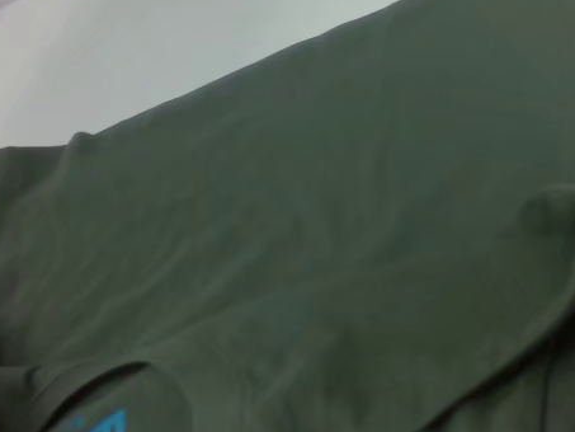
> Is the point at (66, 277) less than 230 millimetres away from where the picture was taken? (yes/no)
No.
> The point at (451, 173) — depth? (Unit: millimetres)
359 millimetres.
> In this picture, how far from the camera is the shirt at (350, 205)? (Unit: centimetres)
38.3 centimetres.
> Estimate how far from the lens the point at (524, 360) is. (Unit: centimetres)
26.4 centimetres.
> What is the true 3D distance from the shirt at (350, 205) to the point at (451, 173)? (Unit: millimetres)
53 millimetres.
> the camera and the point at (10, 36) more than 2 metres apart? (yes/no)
No.
